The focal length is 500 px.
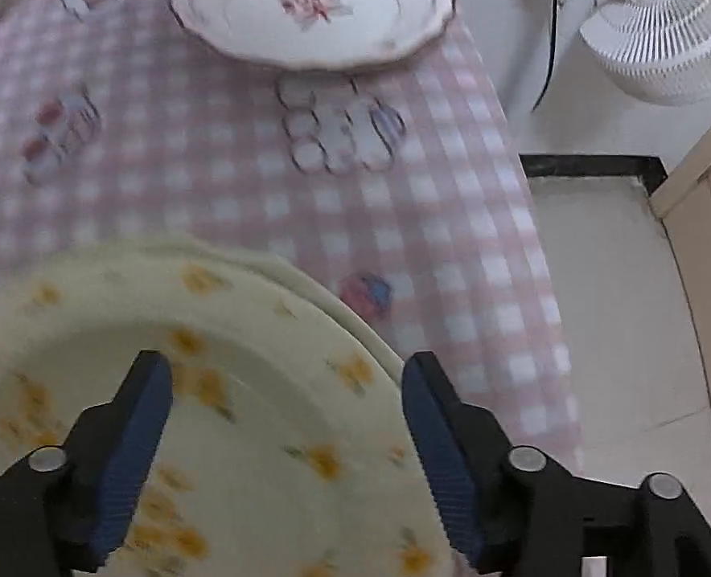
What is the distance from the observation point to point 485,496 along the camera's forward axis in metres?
0.074

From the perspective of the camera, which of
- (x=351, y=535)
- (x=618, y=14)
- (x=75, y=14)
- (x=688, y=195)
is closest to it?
(x=351, y=535)

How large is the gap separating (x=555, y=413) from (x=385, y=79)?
0.201 m

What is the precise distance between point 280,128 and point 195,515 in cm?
19.2

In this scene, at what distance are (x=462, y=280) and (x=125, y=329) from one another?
147 millimetres

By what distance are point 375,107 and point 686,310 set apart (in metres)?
1.167

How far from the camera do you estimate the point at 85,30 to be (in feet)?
0.887

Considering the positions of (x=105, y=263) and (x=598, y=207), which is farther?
(x=598, y=207)

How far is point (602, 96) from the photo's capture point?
867 millimetres

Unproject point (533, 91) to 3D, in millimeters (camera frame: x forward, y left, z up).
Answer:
(596, -246, 254)

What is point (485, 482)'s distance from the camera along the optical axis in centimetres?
7.6

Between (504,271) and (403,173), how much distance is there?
70mm

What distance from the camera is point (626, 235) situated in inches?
43.77

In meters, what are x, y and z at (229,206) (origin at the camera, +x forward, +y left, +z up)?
(0.230, 0.060, 0.039)

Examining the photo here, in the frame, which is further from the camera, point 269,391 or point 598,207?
point 598,207

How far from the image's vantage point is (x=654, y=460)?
0.925 meters

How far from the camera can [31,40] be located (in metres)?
0.265

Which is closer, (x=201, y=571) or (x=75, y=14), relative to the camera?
(x=201, y=571)

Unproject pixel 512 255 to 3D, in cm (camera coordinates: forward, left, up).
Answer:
(23.4, -7.7, 1.5)

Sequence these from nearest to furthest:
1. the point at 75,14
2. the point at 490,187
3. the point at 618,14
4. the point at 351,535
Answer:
the point at 351,535 → the point at 490,187 → the point at 75,14 → the point at 618,14

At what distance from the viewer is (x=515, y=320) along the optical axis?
0.729 ft

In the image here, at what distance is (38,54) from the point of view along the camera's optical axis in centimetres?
26.0

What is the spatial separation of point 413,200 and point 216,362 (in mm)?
125
